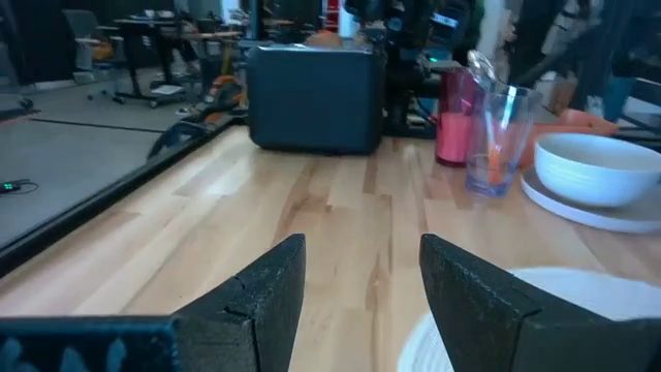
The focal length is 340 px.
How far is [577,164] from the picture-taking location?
40.8 cm

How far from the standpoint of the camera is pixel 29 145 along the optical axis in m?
2.936

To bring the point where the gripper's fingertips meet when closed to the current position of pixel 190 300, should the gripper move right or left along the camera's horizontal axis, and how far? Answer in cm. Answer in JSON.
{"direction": "left", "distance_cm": 13.4}

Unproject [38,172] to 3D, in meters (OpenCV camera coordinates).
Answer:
(-2.202, -0.129, 2.471)

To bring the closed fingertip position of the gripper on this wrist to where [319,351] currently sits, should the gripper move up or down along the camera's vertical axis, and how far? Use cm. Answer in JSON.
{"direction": "down", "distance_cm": 10.1}

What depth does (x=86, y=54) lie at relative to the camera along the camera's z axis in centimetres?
406.8

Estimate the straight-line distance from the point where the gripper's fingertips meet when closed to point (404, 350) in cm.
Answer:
17.6

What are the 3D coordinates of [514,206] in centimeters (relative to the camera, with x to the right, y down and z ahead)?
(23.8, 2.2, 43.5)

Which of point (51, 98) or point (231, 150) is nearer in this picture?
point (231, 150)

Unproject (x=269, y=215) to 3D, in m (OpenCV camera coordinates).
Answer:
(-0.079, 0.032, 0.412)

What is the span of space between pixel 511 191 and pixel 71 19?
521.6cm

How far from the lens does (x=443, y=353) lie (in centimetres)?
24.5

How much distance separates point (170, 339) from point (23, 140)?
4.144 metres

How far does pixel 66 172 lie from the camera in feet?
8.095

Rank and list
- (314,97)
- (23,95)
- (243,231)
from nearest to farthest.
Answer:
(243,231), (314,97), (23,95)

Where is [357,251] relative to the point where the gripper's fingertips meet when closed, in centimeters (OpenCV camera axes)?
(1.5, 4.6, 24.0)

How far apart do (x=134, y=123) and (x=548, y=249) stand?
3.912 meters

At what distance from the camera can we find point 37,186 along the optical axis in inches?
89.57

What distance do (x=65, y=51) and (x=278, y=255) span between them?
5.311 meters

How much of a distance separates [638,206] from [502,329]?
1.728 feet

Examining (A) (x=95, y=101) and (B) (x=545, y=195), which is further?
(A) (x=95, y=101)

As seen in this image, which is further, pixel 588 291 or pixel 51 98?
pixel 51 98

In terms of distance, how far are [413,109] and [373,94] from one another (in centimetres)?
19.7

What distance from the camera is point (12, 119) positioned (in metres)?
3.501

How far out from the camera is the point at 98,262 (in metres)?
0.334

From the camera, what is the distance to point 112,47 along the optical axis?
411.6 cm

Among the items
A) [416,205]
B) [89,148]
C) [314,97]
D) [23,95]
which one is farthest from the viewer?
[23,95]
